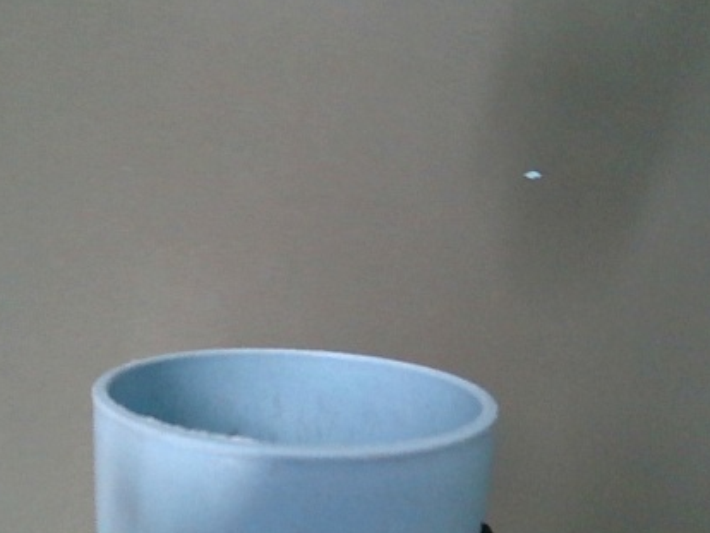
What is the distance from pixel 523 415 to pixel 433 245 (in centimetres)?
12.1

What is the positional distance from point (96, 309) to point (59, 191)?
7.6 centimetres

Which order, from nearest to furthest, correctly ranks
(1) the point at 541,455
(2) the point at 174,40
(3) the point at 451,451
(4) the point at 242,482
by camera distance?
(4) the point at 242,482 → (3) the point at 451,451 → (2) the point at 174,40 → (1) the point at 541,455

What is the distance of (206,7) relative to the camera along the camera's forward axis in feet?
1.250

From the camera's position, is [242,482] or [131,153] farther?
[131,153]

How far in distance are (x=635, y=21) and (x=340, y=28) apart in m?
0.158

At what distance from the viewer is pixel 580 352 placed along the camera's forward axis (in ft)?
1.321

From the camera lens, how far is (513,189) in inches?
15.33

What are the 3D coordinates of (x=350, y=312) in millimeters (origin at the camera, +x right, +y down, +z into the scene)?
(-3, 29, 406)

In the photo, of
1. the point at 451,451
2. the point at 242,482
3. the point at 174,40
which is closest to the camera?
the point at 242,482

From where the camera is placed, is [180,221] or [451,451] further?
[180,221]

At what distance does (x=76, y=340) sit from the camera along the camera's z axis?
41.7cm

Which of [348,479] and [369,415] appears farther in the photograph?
[369,415]

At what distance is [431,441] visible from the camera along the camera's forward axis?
14.2cm

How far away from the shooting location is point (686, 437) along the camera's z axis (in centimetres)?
40.8

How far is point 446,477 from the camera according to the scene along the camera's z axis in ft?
0.531

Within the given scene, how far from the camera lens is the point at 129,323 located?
0.413 m

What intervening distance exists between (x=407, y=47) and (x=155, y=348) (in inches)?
9.28

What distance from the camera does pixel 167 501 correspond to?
9.6cm

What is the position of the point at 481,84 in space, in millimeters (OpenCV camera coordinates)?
(69, -100, 381)

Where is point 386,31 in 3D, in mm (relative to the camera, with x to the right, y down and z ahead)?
(17, -129, 379)

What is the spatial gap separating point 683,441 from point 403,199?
228 mm

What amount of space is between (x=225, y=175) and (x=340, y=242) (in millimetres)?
79
